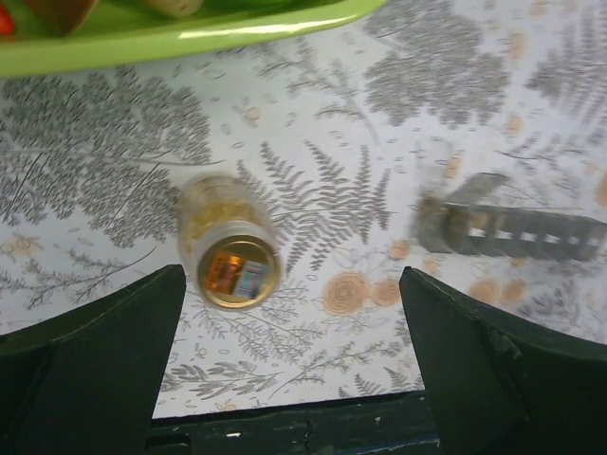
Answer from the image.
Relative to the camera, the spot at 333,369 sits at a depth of 33.2 cm.
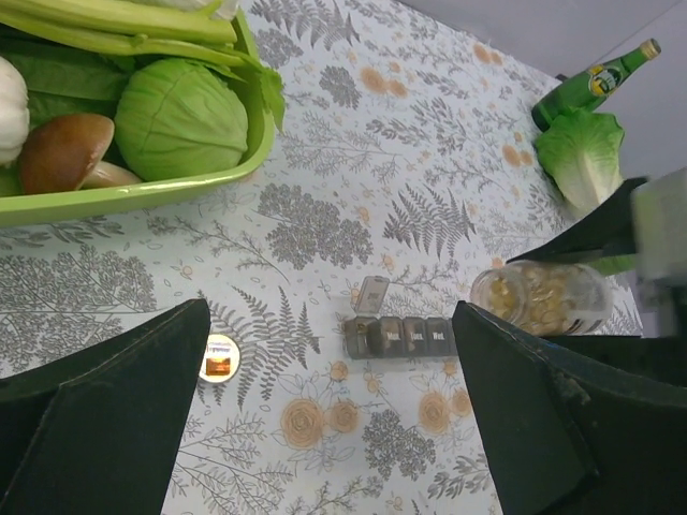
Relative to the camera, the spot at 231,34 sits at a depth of 31.6 cm.
